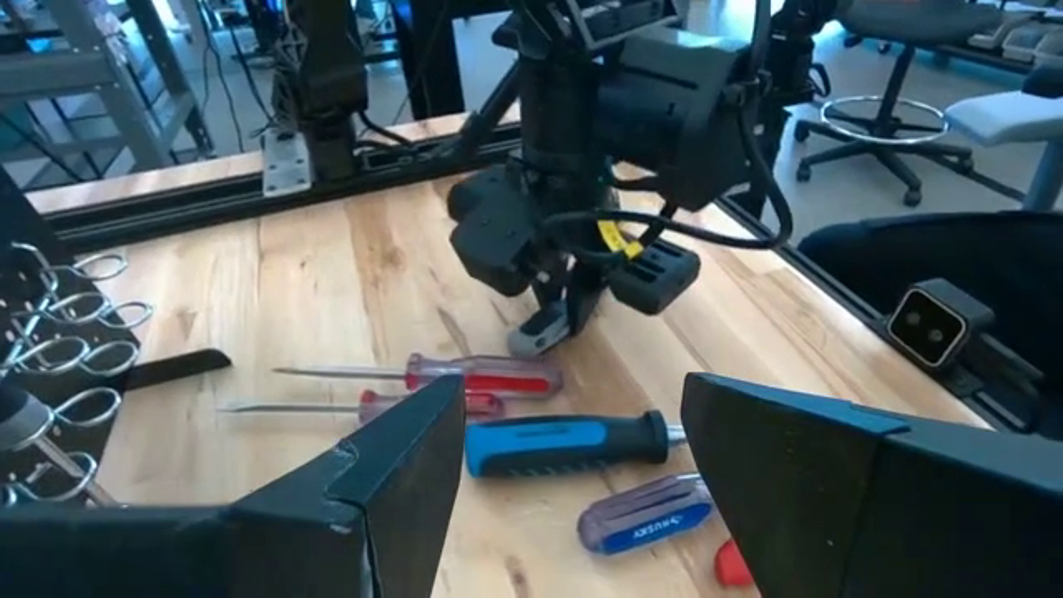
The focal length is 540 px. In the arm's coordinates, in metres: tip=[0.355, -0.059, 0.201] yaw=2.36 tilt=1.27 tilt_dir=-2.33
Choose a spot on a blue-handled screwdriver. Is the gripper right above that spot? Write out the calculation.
Blue-handled screwdriver: pixel (565, 444)
Where the gripper would land: below the picture
Error right in the picture ≈ -0.006 m
Error up in the picture ≈ 0.124 m
Picture right, in the arm's axes = (cos(yaw), sin(yaw)) = (cos(2.36), sin(2.36)) = (-0.710, 0.704)
Picture up, in the arm's axes = (-sin(yaw), cos(yaw)) = (-0.704, -0.710)
Move = error right × picture right + error up × picture up = -0.006 × (-0.710, 0.704) + 0.124 × (-0.704, -0.710) = (-0.083, -0.092) m
New position = tip + move = (0.355, -0.059) + (-0.083, -0.092) = (0.272, -0.151) m
Distance to move = √((-0.083)² + (-0.092)²) = 0.124 m
Lined up (within 0.02 m)? 0.124 ≥ 0.02, so no
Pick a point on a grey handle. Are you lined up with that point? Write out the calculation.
Grey handle: pixel (535, 334)
Where the gripper would land: below the picture
Error right in the picture ≈ -0.024 m
Error up in the picture ≈ 0.224 m
Picture right, in the arm's axes = (cos(yaw), sin(yaw)) = (cos(2.36), sin(2.36)) = (-0.710, 0.704)
Picture up, in the arm's axes = (-sin(yaw), cos(yaw)) = (-0.704, -0.710)
Move = error right × picture right + error up × picture up = -0.024 × (-0.710, 0.704) + 0.224 × (-0.704, -0.710) = (-0.141, -0.176) m
New position = tip + move = (0.355, -0.059) + (-0.141, -0.176) = (0.214, -0.235) m
Distance to move = √((-0.141)² + (-0.176)²) = 0.226 m
Lined up (within 0.02 m)? 0.226 ≥ 0.02, so no
